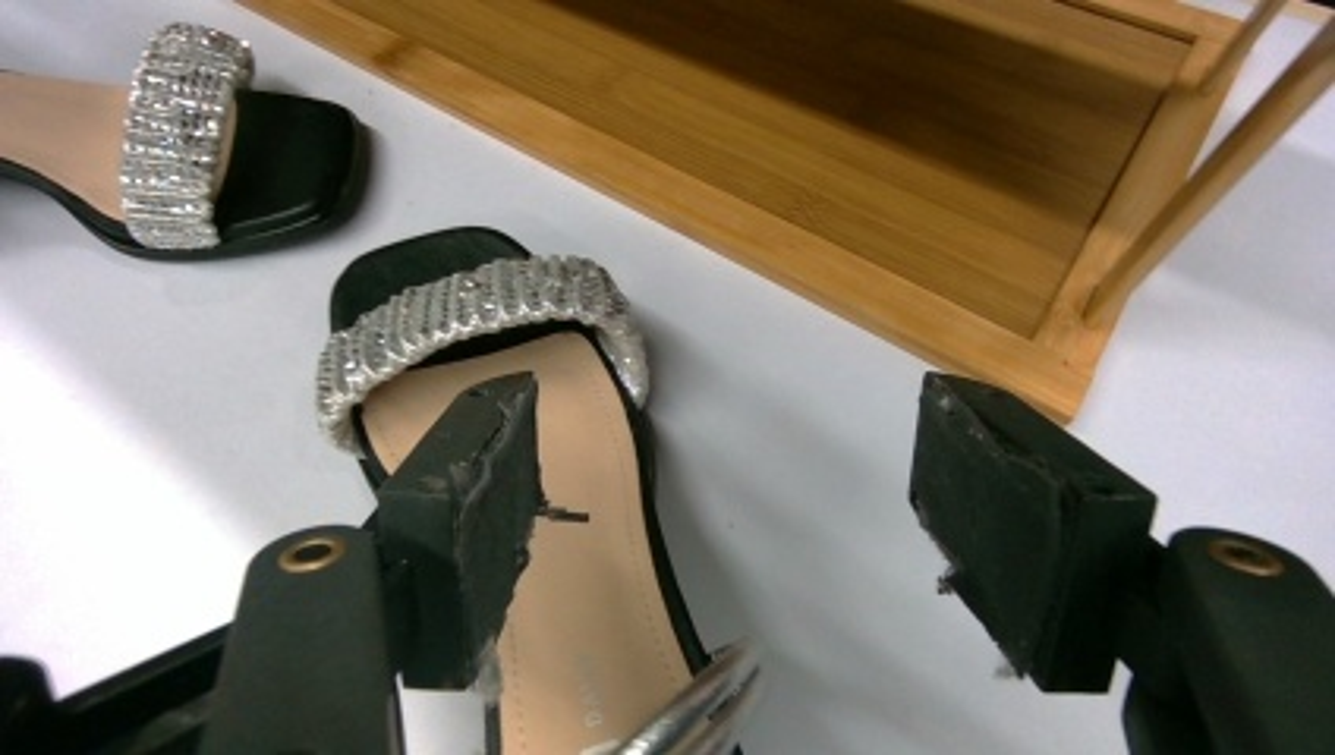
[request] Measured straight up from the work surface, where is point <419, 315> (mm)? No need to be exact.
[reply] 49
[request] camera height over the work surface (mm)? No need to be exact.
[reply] 205
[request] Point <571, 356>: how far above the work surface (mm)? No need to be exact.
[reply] 21
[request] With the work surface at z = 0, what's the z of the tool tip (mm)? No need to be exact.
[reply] 102
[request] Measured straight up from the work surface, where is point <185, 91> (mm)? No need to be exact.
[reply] 44
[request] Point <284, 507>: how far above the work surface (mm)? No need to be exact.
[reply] 0
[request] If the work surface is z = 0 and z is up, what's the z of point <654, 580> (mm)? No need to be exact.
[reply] 38
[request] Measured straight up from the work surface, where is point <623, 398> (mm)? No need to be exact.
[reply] 20
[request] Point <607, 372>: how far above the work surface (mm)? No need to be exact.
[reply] 20
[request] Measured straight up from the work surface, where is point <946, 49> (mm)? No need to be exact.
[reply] 0
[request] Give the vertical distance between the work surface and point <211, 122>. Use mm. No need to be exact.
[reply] 38
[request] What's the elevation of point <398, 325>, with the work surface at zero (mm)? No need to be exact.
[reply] 47
